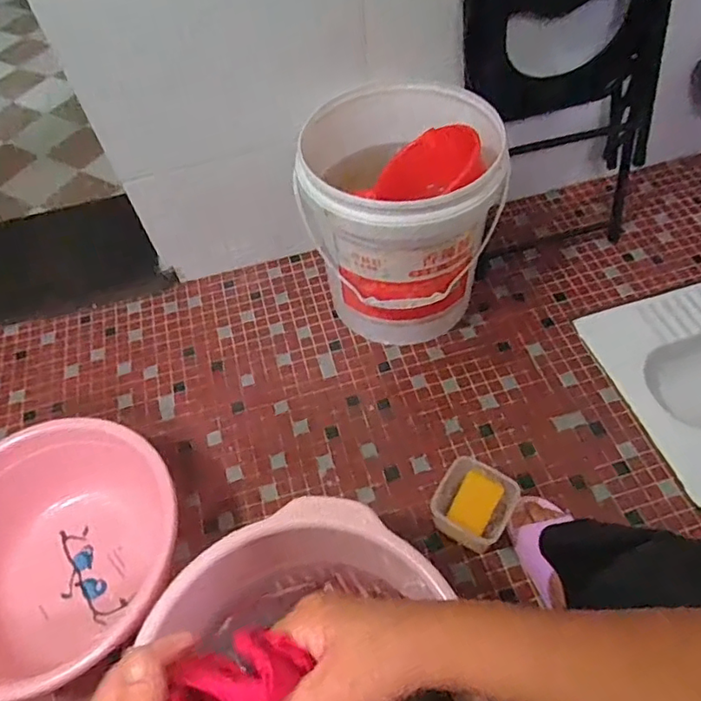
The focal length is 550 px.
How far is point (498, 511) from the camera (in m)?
0.763
